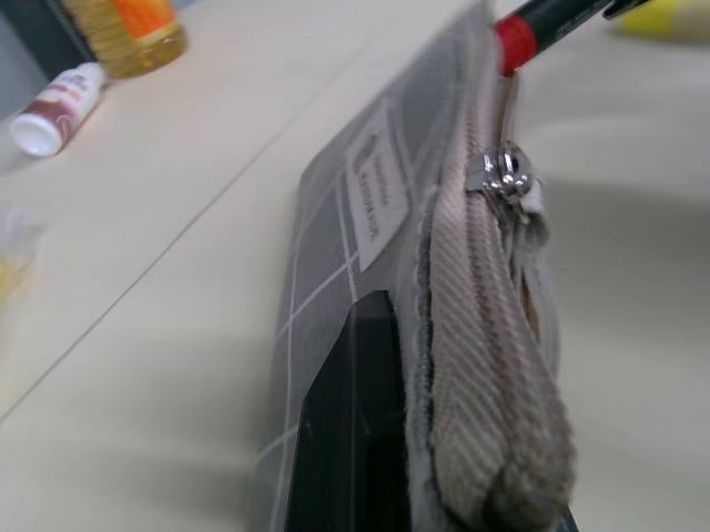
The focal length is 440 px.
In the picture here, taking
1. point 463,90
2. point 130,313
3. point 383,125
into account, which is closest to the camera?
point 463,90

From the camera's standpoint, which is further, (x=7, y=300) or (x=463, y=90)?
(x=7, y=300)

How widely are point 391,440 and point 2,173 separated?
48.8cm

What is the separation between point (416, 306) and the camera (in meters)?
0.07

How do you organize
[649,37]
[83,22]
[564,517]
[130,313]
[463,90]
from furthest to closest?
[83,22] → [649,37] → [130,313] → [463,90] → [564,517]

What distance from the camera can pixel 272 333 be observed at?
7.60 inches

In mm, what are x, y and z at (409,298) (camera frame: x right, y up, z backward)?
(9, -5, -72)

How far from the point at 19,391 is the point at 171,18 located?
0.45m

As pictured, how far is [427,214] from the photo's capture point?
78 millimetres

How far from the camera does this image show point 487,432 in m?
0.06

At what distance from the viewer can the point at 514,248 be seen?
0.08 m

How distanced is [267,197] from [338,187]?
11.9cm

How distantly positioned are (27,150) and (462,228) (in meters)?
0.47

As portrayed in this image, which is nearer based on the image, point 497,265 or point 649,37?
point 497,265

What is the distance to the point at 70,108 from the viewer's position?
415 millimetres

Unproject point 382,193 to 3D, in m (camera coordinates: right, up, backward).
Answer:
(0.008, 0.022, -0.126)

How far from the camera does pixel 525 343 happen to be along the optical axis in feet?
0.20

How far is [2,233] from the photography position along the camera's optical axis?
0.32m

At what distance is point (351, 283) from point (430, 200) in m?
0.05

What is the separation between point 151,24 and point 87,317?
39.1 cm

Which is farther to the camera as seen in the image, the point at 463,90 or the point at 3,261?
the point at 3,261

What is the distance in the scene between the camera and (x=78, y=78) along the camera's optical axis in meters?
0.44

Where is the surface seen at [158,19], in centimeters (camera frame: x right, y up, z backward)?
(-21.9, 27.7, -48.0)
